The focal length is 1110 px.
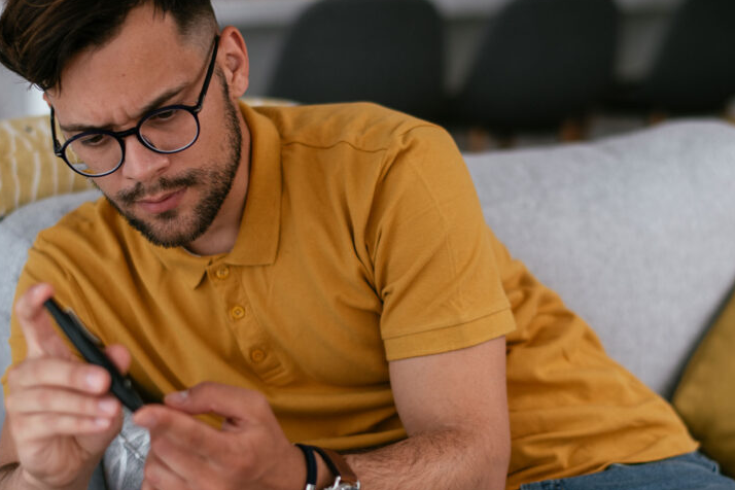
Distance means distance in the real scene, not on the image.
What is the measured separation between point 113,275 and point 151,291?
0.05m

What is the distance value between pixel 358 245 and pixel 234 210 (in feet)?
0.54

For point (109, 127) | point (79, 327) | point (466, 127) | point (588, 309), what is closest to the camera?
point (79, 327)

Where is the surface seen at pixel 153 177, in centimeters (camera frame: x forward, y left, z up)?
(120, 23, 7)

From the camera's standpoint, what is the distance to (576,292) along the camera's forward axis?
168 centimetres

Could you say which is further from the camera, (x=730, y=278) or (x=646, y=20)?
(x=646, y=20)

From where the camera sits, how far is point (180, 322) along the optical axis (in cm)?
131

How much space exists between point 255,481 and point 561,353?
0.56m

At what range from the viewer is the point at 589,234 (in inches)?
67.4

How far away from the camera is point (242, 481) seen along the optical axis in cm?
98

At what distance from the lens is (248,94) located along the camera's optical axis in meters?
3.71

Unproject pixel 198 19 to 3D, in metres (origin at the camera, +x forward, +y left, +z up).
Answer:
(1.24, 0.19, 0.25)

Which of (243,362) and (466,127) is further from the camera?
(466,127)

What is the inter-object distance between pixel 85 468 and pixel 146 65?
0.42 meters

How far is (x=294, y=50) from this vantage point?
10.1ft

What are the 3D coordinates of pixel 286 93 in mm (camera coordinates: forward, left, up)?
(3110, 225, 423)

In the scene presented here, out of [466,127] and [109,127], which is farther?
[466,127]

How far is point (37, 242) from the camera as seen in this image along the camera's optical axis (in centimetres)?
137

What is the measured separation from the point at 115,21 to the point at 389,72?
2102 millimetres

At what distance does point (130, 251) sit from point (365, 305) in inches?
12.0

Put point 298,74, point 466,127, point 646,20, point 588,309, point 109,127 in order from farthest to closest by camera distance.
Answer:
point 646,20, point 466,127, point 298,74, point 588,309, point 109,127

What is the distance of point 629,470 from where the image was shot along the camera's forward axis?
139 cm

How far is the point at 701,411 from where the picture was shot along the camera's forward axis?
5.55ft
